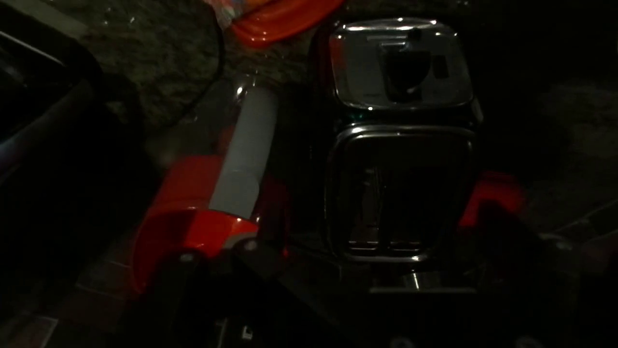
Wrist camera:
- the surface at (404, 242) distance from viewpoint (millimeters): 403
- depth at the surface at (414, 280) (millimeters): 661
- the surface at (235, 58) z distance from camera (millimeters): 447
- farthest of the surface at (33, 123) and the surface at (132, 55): surface at (132, 55)
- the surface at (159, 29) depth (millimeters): 424
